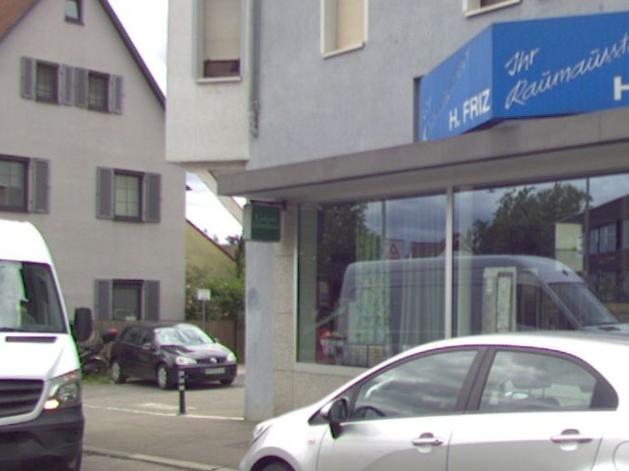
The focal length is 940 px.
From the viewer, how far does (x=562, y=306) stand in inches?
424

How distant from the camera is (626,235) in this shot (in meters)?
13.2

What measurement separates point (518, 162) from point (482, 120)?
1.86ft

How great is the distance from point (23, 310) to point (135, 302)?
19.3 m

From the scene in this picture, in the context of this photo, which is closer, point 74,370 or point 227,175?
point 74,370

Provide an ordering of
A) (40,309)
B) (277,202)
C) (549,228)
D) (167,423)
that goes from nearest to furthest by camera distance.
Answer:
(40,309), (277,202), (167,423), (549,228)

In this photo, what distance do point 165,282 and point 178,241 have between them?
1306 mm

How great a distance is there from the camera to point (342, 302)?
52.7ft

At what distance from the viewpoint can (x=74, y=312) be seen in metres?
9.46

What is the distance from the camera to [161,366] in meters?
22.2

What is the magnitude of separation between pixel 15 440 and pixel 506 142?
16.5 feet

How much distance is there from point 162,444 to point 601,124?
22.5 ft

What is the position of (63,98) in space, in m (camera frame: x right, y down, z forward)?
(-6.85, -3.66, 27.88)

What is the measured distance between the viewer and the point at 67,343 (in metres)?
8.89

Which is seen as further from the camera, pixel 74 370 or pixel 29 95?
pixel 29 95

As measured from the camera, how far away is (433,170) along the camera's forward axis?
32.9ft

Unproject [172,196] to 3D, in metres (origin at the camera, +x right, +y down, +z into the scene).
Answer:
(-4.19, -1.12, 29.74)

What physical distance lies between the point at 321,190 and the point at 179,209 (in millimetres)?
18453

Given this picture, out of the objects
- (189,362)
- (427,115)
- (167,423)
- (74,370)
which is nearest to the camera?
(74,370)

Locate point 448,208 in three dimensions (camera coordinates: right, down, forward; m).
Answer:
(1.65, -0.32, 11.32)

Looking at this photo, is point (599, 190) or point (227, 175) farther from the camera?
point (227, 175)

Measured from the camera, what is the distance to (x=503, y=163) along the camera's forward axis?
940 cm

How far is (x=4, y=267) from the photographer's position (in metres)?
9.59
